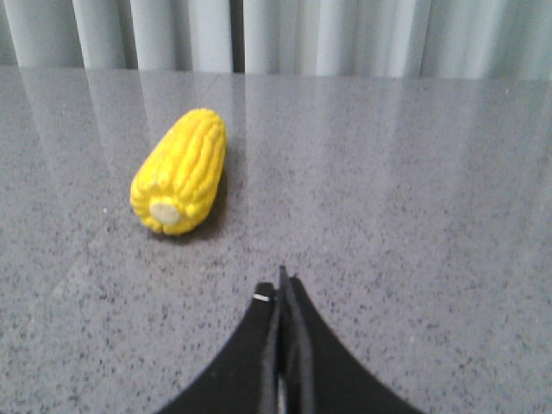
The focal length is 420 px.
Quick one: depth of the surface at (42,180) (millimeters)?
342 millimeters
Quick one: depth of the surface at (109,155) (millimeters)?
387 millimeters
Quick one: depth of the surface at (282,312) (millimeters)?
93 millimeters
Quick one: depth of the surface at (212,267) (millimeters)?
247 millimeters
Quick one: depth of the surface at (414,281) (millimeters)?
238 millimeters
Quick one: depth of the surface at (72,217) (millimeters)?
294 millimeters
